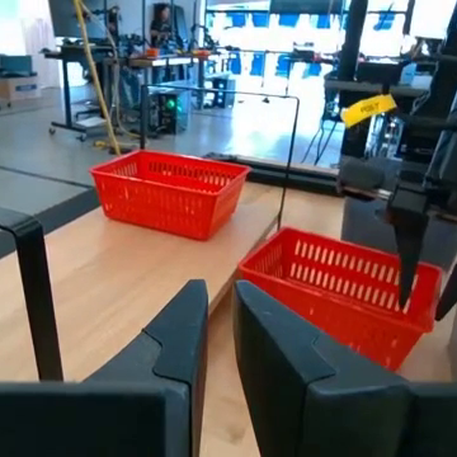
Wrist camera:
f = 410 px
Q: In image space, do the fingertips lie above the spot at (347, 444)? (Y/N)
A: Y
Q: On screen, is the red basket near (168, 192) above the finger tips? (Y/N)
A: Y
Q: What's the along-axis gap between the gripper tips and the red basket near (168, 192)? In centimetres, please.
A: 31.2 centimetres
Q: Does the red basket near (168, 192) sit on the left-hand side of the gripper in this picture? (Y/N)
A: Y
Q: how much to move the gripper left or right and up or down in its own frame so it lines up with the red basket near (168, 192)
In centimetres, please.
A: 2.4 centimetres to the left; 4.9 centimetres down
